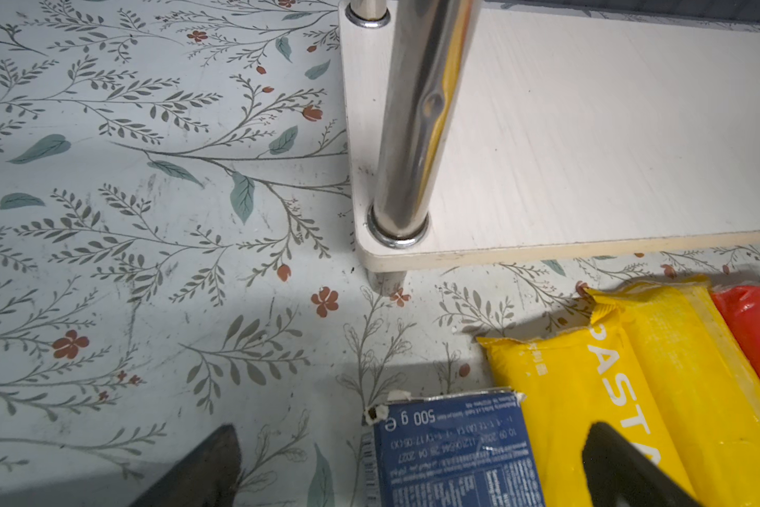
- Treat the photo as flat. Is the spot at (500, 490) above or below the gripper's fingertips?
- below
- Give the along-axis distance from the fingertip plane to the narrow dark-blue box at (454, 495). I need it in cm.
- 2.3 centimetres
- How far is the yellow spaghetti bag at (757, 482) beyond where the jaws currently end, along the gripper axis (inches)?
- 1.6 inches
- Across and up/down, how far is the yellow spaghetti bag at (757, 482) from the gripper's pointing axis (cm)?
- right 17.0 centimetres / down 8.8 centimetres
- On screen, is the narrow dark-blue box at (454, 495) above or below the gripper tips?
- below
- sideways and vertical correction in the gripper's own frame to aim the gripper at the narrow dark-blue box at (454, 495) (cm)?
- right 1.8 centimetres / down 6.6 centimetres
